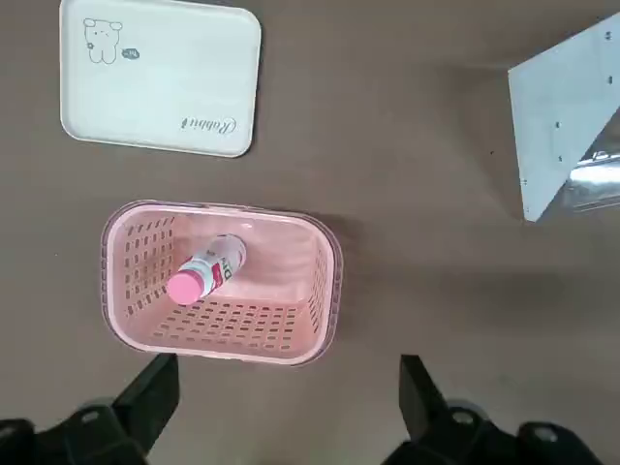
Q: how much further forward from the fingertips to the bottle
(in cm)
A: 31.6 cm
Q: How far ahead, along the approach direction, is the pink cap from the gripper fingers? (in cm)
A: 27.1 cm
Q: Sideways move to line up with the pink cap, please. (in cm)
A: 14.1 cm left
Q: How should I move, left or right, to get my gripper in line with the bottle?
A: left
